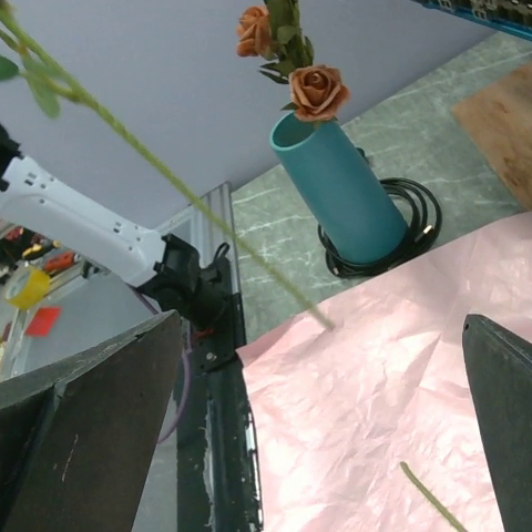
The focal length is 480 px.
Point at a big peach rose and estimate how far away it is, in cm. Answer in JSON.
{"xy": [317, 89], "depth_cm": 40.6}
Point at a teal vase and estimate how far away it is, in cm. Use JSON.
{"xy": [350, 204], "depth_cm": 56.1}
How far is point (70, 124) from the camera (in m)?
0.785
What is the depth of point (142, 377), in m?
0.120
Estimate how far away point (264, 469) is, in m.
0.542
